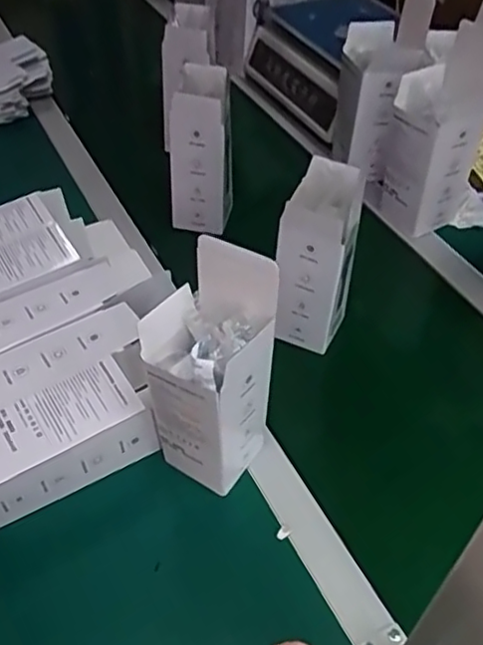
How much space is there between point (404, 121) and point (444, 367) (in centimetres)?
33.0

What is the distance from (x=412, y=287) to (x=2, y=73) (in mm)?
734

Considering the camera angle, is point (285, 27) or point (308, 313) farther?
point (285, 27)

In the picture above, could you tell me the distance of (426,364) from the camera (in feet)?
2.961

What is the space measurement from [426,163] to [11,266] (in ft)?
1.630

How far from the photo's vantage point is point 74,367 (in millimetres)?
619

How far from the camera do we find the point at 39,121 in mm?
1068

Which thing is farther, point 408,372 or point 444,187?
point 408,372

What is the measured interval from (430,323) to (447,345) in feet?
0.124

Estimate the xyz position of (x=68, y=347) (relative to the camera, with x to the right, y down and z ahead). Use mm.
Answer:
(-173, 25, 635)

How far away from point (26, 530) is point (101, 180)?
74.1cm

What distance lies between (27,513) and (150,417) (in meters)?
0.145

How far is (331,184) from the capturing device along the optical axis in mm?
619

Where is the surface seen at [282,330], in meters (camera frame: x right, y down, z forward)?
(0.045, 0.010, 0.718)

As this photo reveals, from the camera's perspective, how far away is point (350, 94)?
2.867ft

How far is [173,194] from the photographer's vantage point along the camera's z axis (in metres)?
0.829

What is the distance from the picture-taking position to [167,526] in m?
0.599

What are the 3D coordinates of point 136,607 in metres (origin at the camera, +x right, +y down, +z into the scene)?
(-0.096, 0.263, 0.576)

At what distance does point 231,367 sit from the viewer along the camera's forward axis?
486 mm

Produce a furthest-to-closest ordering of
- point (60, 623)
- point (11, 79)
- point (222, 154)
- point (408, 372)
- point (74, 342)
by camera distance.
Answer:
point (11, 79), point (408, 372), point (222, 154), point (74, 342), point (60, 623)

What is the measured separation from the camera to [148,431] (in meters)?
0.611

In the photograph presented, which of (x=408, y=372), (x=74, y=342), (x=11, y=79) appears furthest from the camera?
(x=11, y=79)

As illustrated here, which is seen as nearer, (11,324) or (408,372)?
(11,324)
